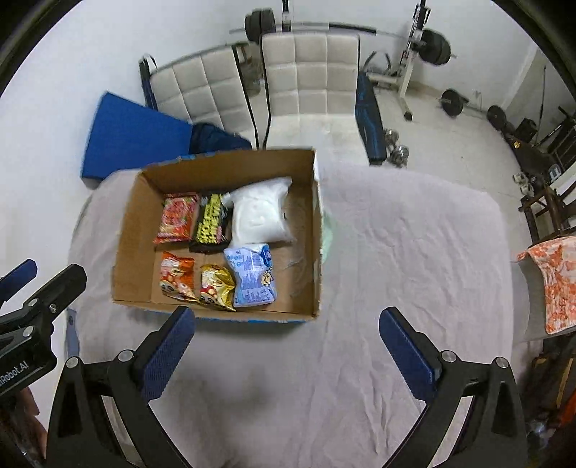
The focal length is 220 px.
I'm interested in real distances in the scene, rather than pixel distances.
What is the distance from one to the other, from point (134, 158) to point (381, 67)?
2.053 metres

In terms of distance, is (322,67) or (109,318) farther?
(322,67)

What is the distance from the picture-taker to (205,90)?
2.261 ft

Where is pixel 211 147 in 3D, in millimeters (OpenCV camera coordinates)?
(-295, -388, 787)

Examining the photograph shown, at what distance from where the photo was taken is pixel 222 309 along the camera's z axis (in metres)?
0.344

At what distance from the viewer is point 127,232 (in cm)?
32.9

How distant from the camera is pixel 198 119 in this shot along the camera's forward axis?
0.803 m

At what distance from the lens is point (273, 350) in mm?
334

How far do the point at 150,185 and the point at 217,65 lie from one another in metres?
0.596

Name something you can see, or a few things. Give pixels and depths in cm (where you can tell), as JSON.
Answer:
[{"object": "open cardboard box", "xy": [130, 230], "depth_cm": 33.4}, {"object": "gold pack", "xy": [211, 288], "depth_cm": 32.5}, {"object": "light blue pack", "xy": [252, 274], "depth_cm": 31.6}, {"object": "white bag", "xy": [260, 212], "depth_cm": 34.4}, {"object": "orange patterned cloth", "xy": [554, 281]}, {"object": "blue mat", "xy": [130, 137], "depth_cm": 53.4}]

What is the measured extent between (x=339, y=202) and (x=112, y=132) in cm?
70.3

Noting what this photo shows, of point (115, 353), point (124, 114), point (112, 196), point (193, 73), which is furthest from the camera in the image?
point (193, 73)

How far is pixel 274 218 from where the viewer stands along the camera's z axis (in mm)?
342

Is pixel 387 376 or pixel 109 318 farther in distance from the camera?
pixel 109 318

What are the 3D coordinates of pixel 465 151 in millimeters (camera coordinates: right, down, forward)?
(1542, -807, 1301)

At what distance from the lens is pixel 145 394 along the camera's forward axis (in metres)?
0.056

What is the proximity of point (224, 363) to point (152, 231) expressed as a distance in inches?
11.59

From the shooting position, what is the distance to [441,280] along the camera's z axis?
1.130 feet
